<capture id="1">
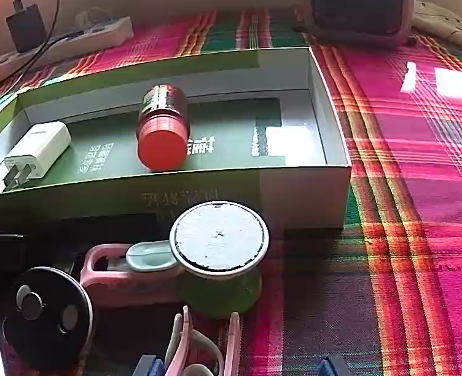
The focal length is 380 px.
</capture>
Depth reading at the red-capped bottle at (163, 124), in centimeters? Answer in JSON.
{"estimate_cm": 19.6}
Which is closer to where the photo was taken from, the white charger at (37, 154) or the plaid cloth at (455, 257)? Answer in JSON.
{"estimate": "plaid cloth"}
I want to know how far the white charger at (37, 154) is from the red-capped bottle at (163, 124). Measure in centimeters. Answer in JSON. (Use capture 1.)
{"estimate_cm": 9.6}
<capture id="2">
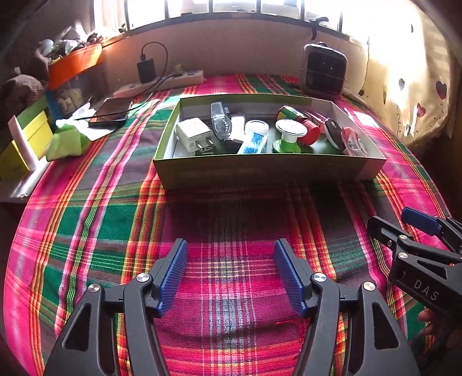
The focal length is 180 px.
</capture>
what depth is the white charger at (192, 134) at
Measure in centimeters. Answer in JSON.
{"estimate_cm": 17.8}
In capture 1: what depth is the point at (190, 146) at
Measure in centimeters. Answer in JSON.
{"estimate_cm": 23.3}
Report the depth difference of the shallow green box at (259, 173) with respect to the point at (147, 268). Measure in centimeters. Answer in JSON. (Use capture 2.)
{"estimate_cm": 3.6}
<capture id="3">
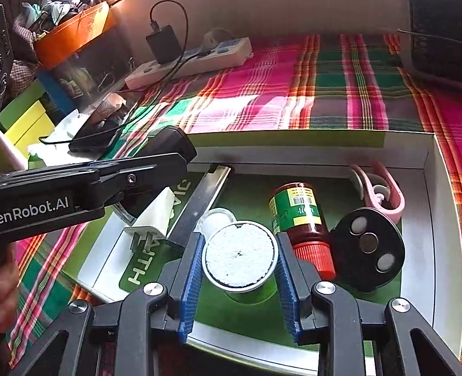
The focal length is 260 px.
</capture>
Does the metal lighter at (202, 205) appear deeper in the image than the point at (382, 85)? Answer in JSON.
{"estimate": false}
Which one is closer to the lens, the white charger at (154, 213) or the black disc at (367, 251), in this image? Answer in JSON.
{"estimate": "black disc"}
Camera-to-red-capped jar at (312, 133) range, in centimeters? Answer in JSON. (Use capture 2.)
{"estimate_cm": 18.1}
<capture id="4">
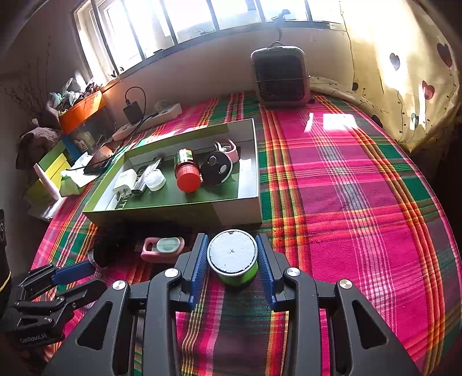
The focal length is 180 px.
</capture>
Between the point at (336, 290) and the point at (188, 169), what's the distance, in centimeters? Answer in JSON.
{"estimate_cm": 17.8}
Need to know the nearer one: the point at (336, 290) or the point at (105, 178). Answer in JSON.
{"estimate": "point at (336, 290)"}
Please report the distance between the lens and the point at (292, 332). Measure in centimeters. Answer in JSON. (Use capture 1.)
{"estimate_cm": 13.1}
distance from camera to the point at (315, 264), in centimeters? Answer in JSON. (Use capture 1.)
{"estimate_cm": 15.5}
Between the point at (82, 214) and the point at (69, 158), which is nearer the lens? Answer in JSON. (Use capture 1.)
{"estimate": "point at (82, 214)"}
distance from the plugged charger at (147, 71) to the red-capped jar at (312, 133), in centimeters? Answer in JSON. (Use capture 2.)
{"estimate_cm": 44.5}
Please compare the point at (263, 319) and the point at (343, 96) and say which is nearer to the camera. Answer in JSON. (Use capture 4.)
{"estimate": "point at (263, 319)"}
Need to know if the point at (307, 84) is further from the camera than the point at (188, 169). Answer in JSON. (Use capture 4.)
{"estimate": true}
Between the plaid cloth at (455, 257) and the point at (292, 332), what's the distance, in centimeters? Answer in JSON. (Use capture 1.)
{"estimate_cm": 8.4}
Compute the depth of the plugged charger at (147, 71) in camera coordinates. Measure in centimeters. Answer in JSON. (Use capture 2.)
{"estimate_cm": 35.1}
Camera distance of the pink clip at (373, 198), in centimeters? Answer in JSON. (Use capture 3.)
{"estimate_cm": 13.5}
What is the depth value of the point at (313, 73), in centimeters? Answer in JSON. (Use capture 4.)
{"estimate_cm": 39.9}
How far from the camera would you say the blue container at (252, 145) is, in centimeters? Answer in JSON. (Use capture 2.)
{"estimate_cm": 17.3}
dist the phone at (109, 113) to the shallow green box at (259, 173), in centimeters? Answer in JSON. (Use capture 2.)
{"estimate_cm": 31.0}
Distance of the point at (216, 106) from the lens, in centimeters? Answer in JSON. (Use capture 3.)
{"estimate_cm": 30.1}
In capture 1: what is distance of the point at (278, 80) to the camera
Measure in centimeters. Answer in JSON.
{"estimate_cm": 27.5}
